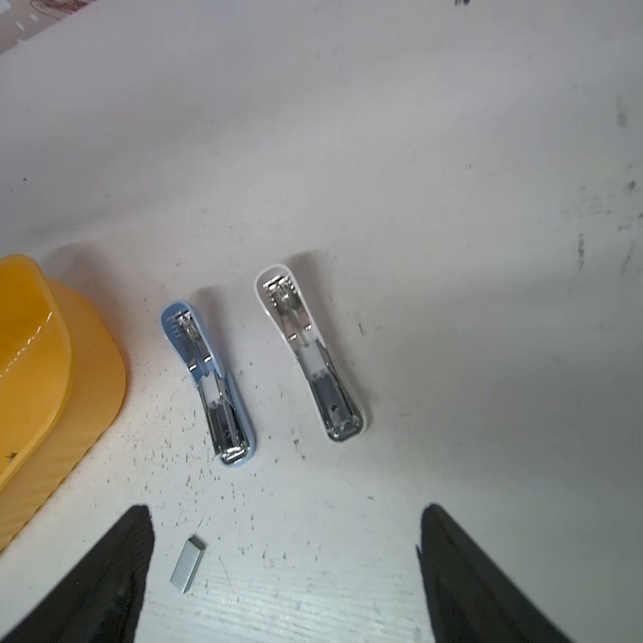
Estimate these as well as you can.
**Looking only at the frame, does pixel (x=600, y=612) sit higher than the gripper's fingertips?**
no

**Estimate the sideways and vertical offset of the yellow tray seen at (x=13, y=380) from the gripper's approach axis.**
25.5 centimetres left, then 11.8 centimetres down

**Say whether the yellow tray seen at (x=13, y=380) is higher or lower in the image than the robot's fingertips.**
higher

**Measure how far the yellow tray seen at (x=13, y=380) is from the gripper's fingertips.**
35.8 centimetres

